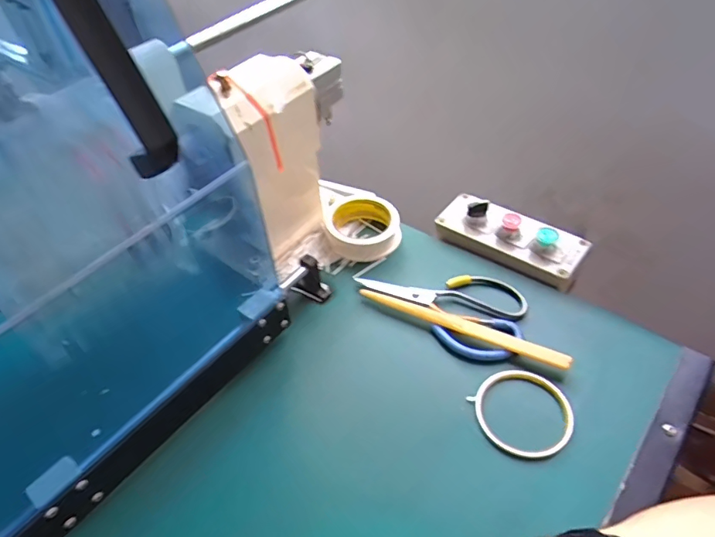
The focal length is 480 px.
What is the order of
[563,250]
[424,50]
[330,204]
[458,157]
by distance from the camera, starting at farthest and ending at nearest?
[458,157]
[424,50]
[330,204]
[563,250]

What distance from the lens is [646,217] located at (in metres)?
0.949

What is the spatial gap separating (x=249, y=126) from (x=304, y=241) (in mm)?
184

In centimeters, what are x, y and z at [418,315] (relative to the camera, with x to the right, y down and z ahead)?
(6.8, 5.3, 54.4)

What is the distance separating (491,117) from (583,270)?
0.446 meters

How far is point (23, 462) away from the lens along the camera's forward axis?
0.485m

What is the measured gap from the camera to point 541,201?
46.10 inches

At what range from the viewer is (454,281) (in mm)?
578

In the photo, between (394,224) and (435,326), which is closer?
(435,326)

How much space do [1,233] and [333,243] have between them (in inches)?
15.09

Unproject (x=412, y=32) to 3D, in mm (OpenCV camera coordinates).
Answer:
(131, -568, 1166)

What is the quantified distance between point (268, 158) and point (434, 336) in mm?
276

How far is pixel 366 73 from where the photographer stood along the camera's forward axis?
4.766ft

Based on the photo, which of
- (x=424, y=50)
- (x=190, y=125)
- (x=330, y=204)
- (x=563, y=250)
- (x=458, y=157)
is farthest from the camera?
(x=458, y=157)

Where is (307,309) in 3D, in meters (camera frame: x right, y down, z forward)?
(-0.061, 0.049, 0.575)

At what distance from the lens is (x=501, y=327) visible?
0.532 m

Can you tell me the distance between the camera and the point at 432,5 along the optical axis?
1.058 m

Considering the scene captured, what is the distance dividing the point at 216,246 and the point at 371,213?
21.4cm

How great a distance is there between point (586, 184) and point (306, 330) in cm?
70.6

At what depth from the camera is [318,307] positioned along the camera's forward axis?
22.69 inches

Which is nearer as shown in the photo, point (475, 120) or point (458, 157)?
point (475, 120)

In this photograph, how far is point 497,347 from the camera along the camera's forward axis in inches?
20.07

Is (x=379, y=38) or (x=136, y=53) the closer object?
(x=136, y=53)
